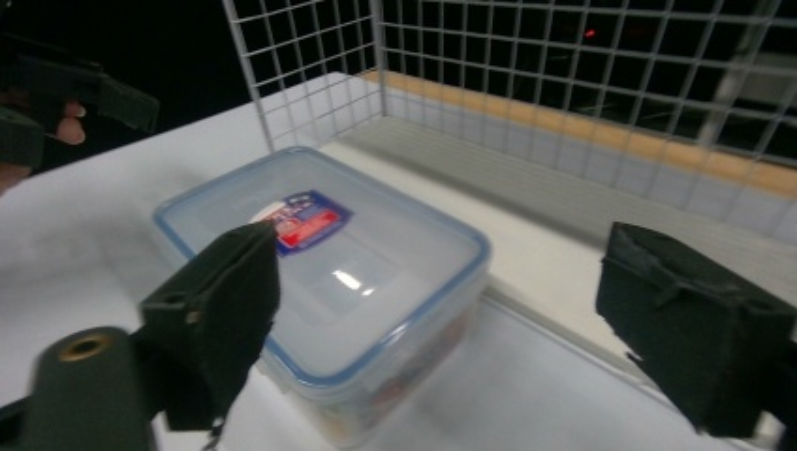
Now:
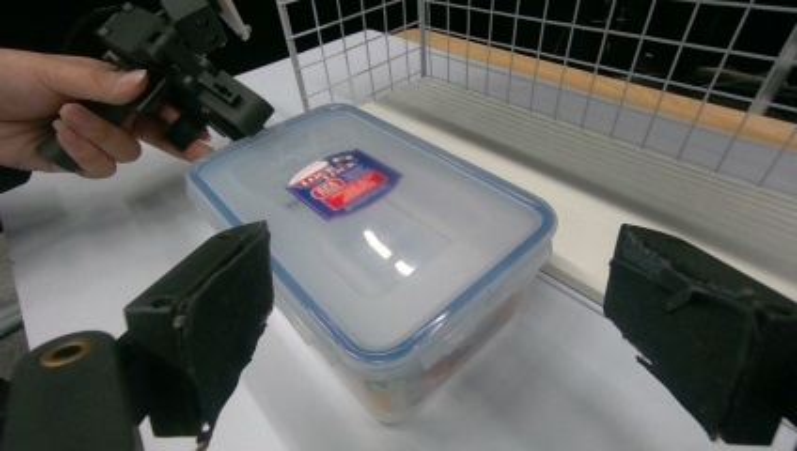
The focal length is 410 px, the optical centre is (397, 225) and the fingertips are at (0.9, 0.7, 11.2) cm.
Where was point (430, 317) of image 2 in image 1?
[375, 341]
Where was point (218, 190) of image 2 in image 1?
[181, 232]
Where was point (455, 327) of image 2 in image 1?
[398, 350]
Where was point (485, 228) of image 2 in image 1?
[430, 257]
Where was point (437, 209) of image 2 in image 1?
[386, 242]
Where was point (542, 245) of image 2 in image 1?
[479, 271]
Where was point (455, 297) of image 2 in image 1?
[399, 323]
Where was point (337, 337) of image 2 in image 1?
[287, 366]
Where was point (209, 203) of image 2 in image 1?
[171, 245]
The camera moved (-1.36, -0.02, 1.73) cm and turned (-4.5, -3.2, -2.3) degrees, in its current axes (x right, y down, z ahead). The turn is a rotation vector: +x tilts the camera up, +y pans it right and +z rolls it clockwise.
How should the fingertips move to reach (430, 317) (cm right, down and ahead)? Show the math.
Same point in image 1: (375, 341)
Lens distortion: small
Corrected for the turn = (375, 341) rotated by (4.5, 3.2, 2.3) degrees = (394, 306)
Parallax in x = 394 − 430 = -36 px
Pixels from centre = 394 − 397 = -3 px
Depth = (focal length × move right − pixels from centre × move ahead) / parallax = (410 × (-1.36) − (-3) × 1.73) / (-36) = (-557.6 − (-5.19)) / (-36) = -552.41 / (-36) = 15.3 cm
Right of the camera = (x − centre x) × depth / focal length = (430 − 397) × 15.3 / 410 = 1.2 cm
Down from the camera = (y − centre y) × depth / focal length = (317 − 225) × 15.3 / 410 = 3.4 cm
From the fingertips = (right, down, depth) − fingertips = (1.2, 3.4, 15.3) − (0.9, 0.7, 11.2) = (0.3, 2.7, 4.1) cm
If I closed now, would that point be between the fingertips? no
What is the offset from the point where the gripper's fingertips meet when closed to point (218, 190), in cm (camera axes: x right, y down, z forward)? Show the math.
Same point in image 1: (181, 232)
Lens distortion: small
Corrected for the turn = (181, 232) rotated by (4.5, 3.2, 2.3) degrees = (209, 192)
Parallax in x = 209 − 218 = -9 px, too small to triangulate
Depth by eye ≈ 22.7 cm
Right of the camera = (x − centre x) × depth / focal length = (218 − 397) × 22.7 / 410 = -9.9 cm
Down from the camera = (y − centre y) × depth / focal length = (190 − 225) × 22.7 / 410 = -1.9 cm
From the fingertips = (right, down, depth) − fingertips = (-9.9, -1.9, 22.7) − (0.9, 0.7, 11.2) = (-10.8, -2.6, 11.5) cm
If I closed now, would that point be between the fingertips? no
